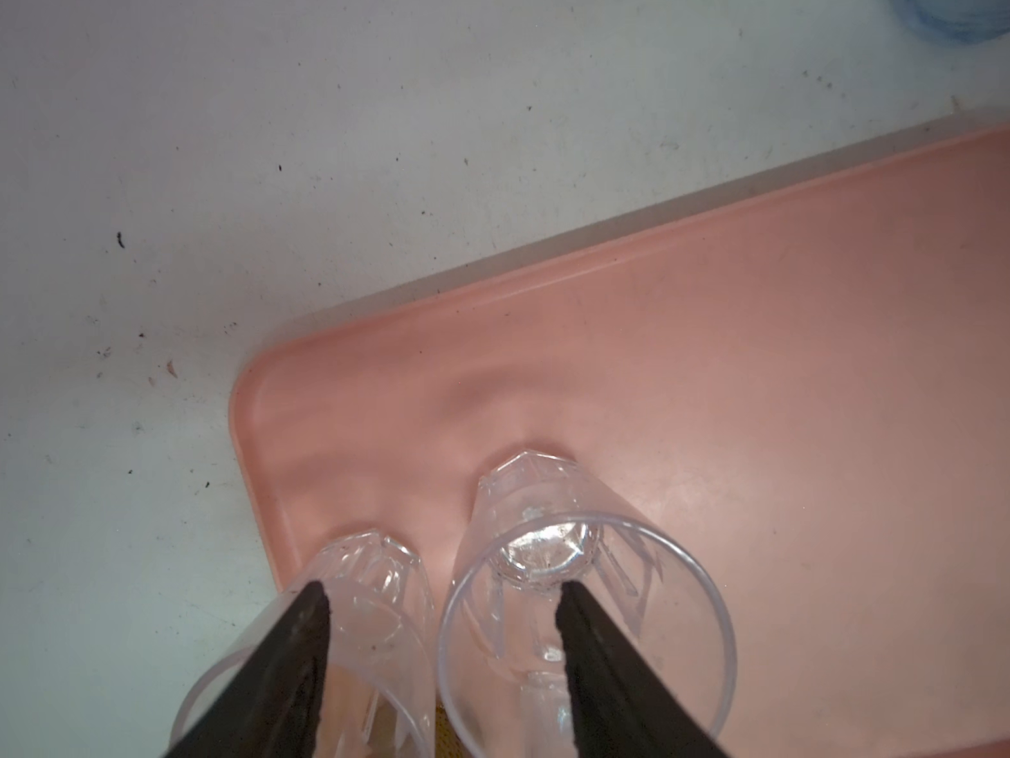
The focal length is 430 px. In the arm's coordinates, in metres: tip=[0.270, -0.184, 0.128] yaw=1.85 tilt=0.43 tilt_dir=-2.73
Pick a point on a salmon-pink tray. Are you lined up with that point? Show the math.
Salmon-pink tray: at (789, 362)
Going straight down, the gripper lands at: (454, 465)
Offset right in the image ≈ 0.153 m
Offset up in the image ≈ 0.048 m
Image right, in the arm's axes = (cos(yaw), sin(yaw)) = (cos(1.85), sin(1.85)) = (-0.276, 0.961)
Image up, in the arm's axes = (-sin(yaw), cos(yaw)) = (-0.961, -0.276)
Move = offset right × image right + offset up × image up = 0.153 × (-0.276, 0.961) + 0.048 × (-0.961, -0.276) = (-0.088, 0.134) m
New position = tip + move = (0.270, -0.184) + (-0.088, 0.134) = (0.182, -0.050) m
Distance to move = √((-0.088)² + 0.134²) = 0.160 m
Lined up (within 0.02 m)? 0.160 ≥ 0.02, so no
